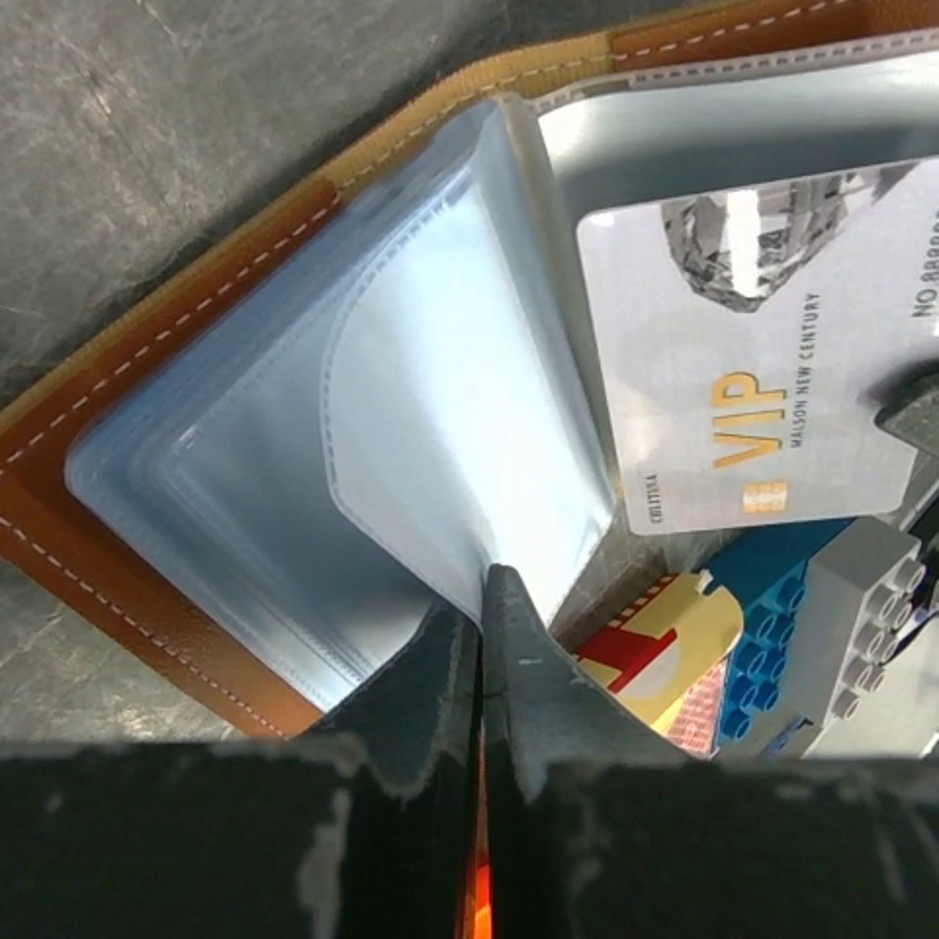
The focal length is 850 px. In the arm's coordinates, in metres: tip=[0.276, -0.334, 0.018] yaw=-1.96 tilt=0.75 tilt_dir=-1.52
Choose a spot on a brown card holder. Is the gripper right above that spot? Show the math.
Brown card holder: at (2, 490)
Going straight down, the gripper lands at: (436, 543)
Gap right in the picture ≈ -0.063 m
Gap up in the picture ≈ 0.046 m
Picture right, in the arm's axes = (cos(yaw), sin(yaw)) = (cos(-1.96), sin(-1.96)) = (-0.379, -0.925)
Picture up, in the arm's axes = (-sin(yaw), cos(yaw)) = (0.925, -0.379)
Move = gap right × picture right + gap up × picture up = -0.063 × (-0.379, -0.925) + 0.046 × (0.925, -0.379) = (0.066, 0.041) m
Target = tip + move = (0.276, -0.334) + (0.066, 0.041) = (0.342, -0.293) m
Length of the move = √(0.066² + 0.041²) = 0.078 m
Lined up (within 0.02 m)? 0.078 ≥ 0.02, so no
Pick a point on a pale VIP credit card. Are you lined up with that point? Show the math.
Pale VIP credit card: at (779, 288)
Going straight down, the gripper lands at: (436, 543)
Gap right in the picture ≈ 0.037 m
Gap up in the picture ≈ 0.052 m
Picture right, in the arm's axes = (cos(yaw), sin(yaw)) = (cos(-1.96), sin(-1.96)) = (-0.379, -0.925)
Picture up, in the arm's axes = (-sin(yaw), cos(yaw)) = (0.925, -0.379)
Move = gap right × picture right + gap up × picture up = 0.037 × (-0.379, -0.925) + 0.052 × (0.925, -0.379) = (0.034, -0.054) m
Target = tip + move = (0.276, -0.334) + (0.034, -0.054) = (0.310, -0.388) m
Length of the move = √(0.034² + (-0.054)²) = 0.064 m
Lined up (within 0.02 m)? 0.064 ≥ 0.02, so no
